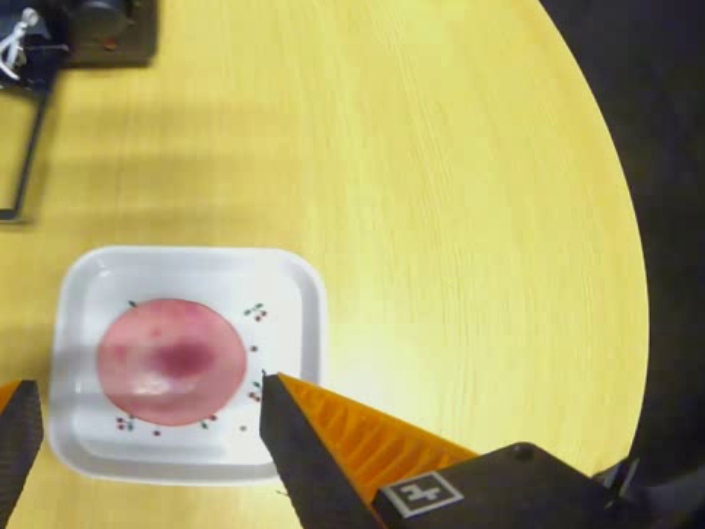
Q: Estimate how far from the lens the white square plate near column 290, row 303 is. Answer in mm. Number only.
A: 295
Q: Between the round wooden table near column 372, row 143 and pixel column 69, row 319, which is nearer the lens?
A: pixel column 69, row 319
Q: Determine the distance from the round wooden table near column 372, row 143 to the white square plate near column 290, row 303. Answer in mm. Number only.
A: 151
